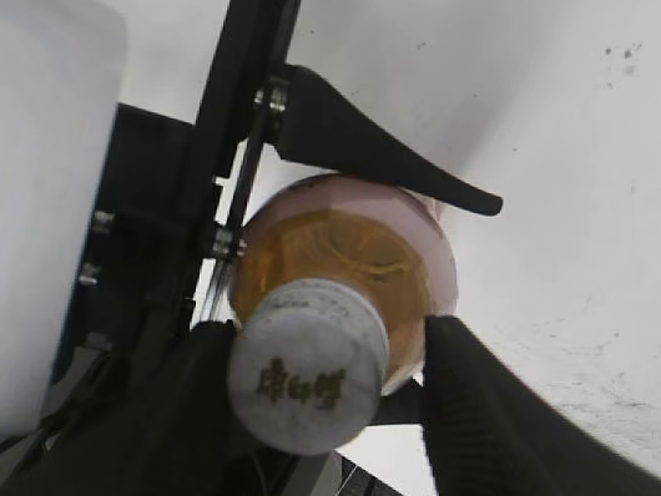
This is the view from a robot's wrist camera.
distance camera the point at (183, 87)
12.6 in
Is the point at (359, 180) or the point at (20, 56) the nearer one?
the point at (20, 56)
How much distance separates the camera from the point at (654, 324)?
12.7 in
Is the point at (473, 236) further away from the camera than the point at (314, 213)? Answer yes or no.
yes
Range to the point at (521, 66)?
12.0 in
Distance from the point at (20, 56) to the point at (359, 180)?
3.9 in
